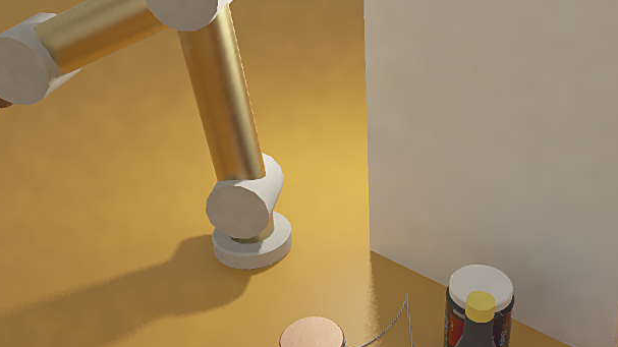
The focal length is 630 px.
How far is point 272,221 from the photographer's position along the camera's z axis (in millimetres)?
1097

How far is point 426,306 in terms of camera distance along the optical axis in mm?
967

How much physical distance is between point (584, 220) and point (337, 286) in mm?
415

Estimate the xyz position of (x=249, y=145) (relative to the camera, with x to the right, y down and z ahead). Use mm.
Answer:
(-93, -45, 1002)

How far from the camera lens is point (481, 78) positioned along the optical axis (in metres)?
0.791

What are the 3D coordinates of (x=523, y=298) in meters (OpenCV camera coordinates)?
(0.314, 0.184, 0.898)

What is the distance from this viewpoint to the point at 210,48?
0.910 m

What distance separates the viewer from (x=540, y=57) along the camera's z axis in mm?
721

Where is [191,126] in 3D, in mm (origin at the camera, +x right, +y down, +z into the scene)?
(-287, -116, 1571)

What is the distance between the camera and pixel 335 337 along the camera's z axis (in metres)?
0.788

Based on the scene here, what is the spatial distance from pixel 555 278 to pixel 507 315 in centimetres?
11.8

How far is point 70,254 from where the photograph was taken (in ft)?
3.788

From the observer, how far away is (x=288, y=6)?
7.987 ft

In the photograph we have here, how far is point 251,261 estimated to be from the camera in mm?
1066

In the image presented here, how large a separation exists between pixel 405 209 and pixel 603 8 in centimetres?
44.9
